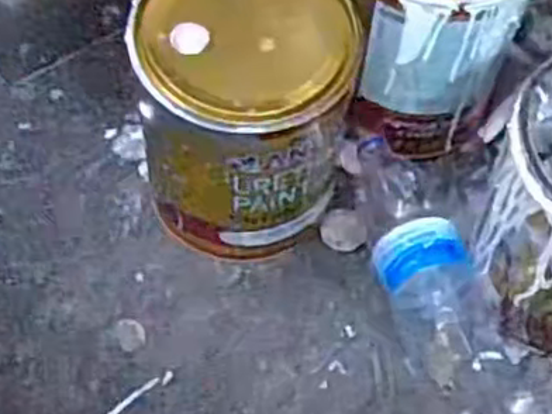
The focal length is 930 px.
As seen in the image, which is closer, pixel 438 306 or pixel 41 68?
pixel 438 306

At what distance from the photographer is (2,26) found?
2.937 ft

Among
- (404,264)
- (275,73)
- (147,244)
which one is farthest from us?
(147,244)

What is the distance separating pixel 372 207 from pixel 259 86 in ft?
0.664

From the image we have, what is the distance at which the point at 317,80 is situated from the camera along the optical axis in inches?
25.06

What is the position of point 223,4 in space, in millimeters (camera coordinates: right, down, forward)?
(-37, -145, 671)

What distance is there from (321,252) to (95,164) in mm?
216

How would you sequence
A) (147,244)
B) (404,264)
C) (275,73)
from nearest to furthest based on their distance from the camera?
(275,73)
(404,264)
(147,244)

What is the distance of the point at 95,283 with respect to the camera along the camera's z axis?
2.595 ft

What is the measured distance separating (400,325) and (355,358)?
45mm

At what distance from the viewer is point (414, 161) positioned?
0.817m

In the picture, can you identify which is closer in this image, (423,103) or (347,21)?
(347,21)

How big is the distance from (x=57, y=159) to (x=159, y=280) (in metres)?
0.151

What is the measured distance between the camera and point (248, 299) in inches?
30.88

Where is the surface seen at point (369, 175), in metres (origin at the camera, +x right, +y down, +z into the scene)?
(0.082, -0.028, 0.808)

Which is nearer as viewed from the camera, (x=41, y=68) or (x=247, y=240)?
(x=247, y=240)

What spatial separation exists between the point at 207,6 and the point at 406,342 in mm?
303

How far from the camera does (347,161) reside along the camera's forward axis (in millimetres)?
820

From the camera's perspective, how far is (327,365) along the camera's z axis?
0.745 meters

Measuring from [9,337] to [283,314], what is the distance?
0.729 feet

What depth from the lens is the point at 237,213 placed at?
710mm

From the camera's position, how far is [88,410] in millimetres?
737

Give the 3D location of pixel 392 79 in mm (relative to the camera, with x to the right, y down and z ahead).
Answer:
(95, -105, 759)
